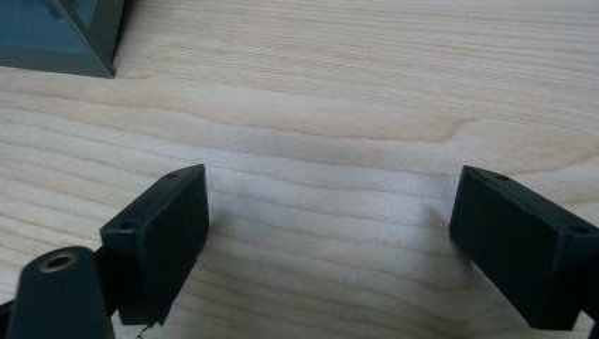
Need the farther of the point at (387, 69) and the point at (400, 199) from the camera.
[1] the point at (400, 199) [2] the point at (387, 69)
[2] the point at (387, 69)
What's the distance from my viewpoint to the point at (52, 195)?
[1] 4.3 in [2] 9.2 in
[1] 4.3 in
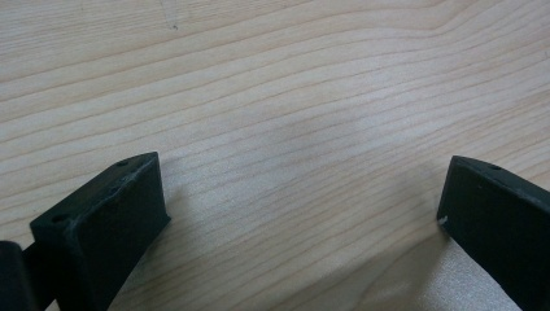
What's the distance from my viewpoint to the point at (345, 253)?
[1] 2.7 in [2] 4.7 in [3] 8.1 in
[2] 4.7 in
